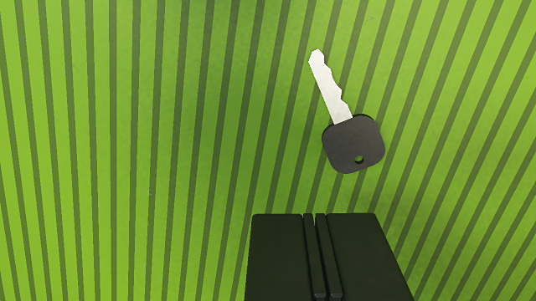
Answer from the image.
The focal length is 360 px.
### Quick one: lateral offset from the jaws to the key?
right 0.8 inches

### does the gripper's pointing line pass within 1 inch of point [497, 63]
no

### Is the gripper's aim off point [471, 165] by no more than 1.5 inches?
no

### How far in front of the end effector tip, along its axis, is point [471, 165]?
about 2.5 inches

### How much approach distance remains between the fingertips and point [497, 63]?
about 2.5 inches

